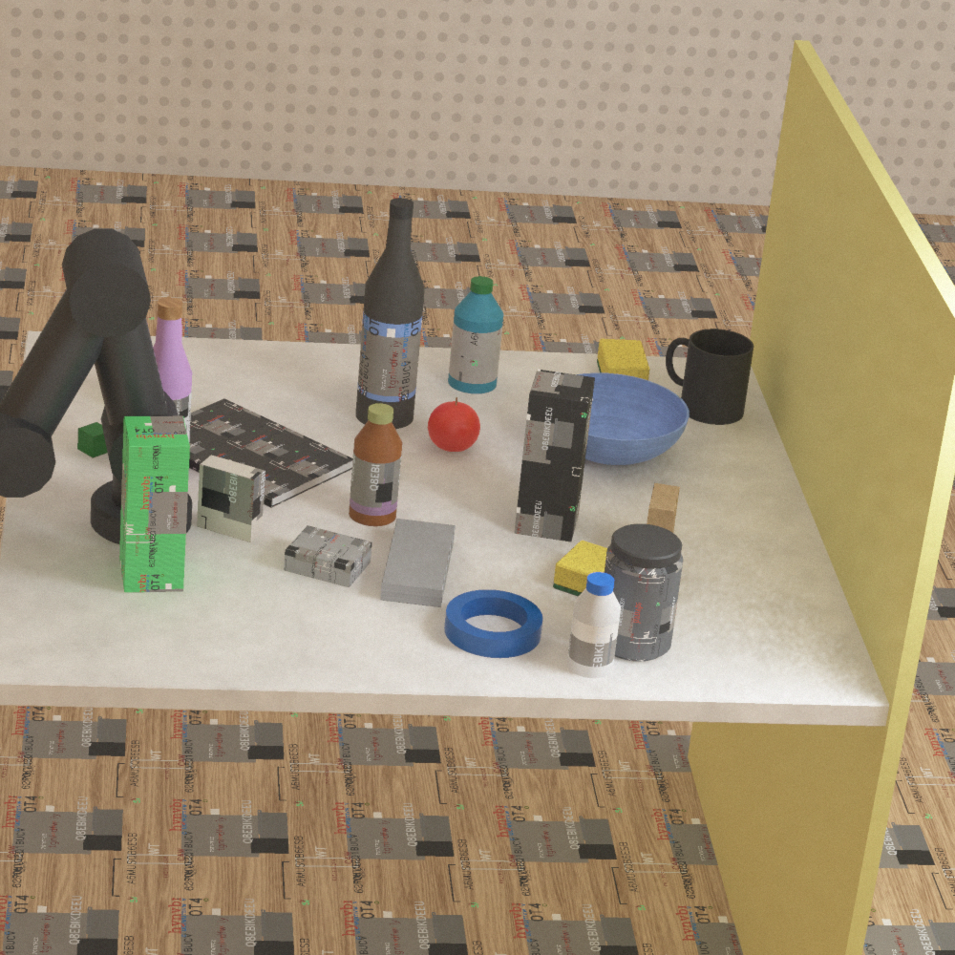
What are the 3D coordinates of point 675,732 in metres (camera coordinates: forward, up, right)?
(4.206, -0.393, 0.305)

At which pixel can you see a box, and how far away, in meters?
(417,562), 3.191 meters

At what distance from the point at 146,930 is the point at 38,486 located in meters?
0.802

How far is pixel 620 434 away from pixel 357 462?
44.6 cm

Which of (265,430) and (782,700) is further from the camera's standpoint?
(265,430)

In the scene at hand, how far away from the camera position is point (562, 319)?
5.522 metres

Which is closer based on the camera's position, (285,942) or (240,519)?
(240,519)

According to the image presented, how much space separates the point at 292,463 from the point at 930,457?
860mm

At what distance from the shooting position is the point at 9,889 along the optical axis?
3714 millimetres

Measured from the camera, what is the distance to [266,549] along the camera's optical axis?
3.236 metres

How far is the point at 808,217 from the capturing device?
11.507ft

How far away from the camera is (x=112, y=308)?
3067 mm

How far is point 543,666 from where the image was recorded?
306.0 cm

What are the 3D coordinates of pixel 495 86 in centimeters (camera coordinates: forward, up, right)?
(597.9, 85.5, 3.9)

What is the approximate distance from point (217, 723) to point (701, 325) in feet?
5.917

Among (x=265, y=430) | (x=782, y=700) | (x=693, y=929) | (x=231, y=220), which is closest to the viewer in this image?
(x=782, y=700)

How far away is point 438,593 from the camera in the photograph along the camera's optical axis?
3144mm

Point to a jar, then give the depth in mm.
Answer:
[645,588], 3035 mm

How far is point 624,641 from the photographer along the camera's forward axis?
307.0 centimetres
